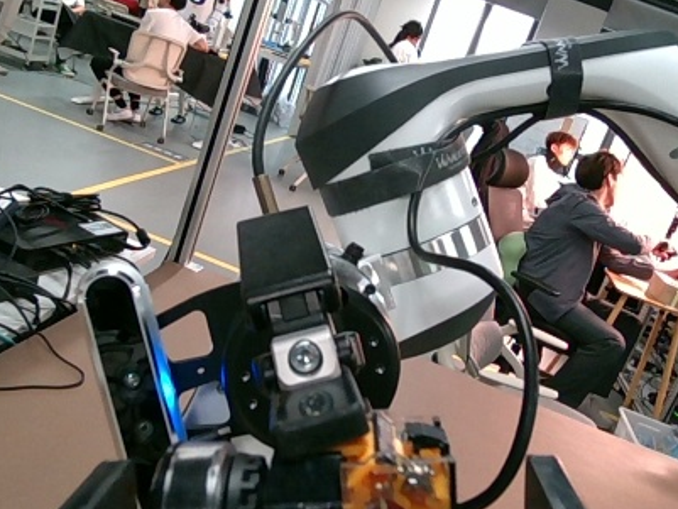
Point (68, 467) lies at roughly 78.9 centimeters from the camera.
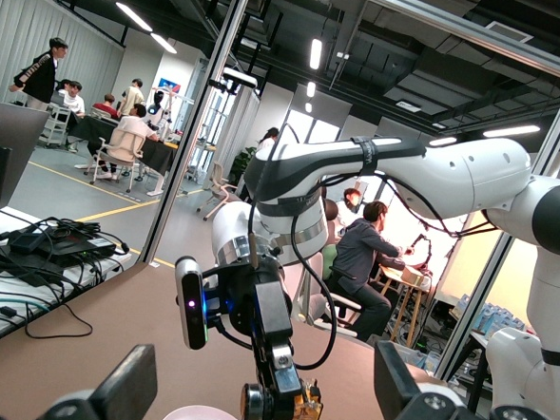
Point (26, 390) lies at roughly 67.6 centimeters from the camera.
